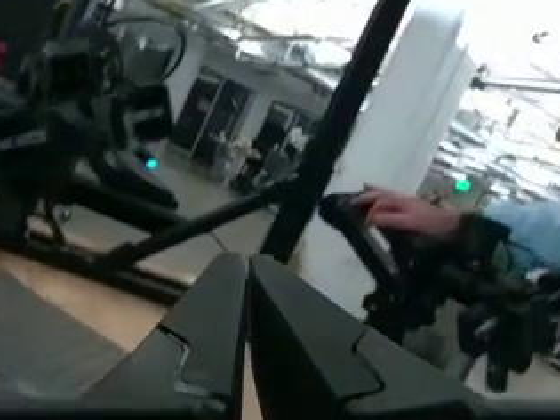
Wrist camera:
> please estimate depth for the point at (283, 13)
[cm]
532.2 cm
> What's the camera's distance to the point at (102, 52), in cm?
52.8 cm
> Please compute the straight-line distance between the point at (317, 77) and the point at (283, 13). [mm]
688 mm
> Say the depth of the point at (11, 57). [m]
1.466 m
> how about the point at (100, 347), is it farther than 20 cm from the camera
yes
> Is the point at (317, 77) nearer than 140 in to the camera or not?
no
